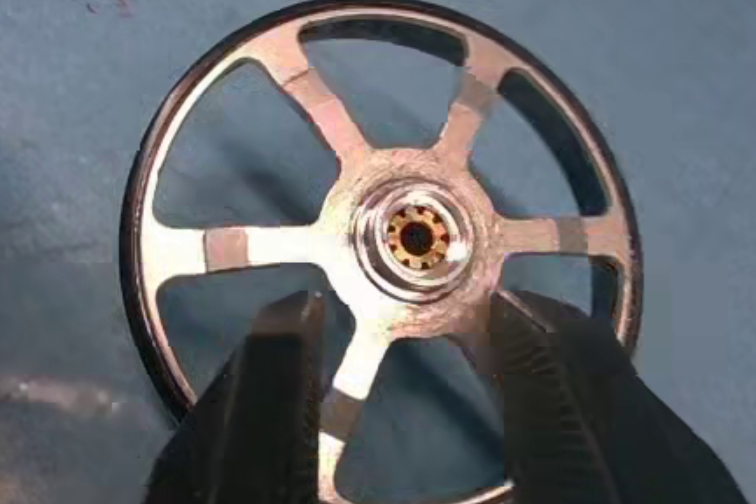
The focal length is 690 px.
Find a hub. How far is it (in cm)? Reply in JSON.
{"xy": [412, 233], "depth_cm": 10.3}
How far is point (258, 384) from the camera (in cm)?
7.3
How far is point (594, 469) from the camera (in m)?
0.064
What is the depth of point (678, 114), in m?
0.195
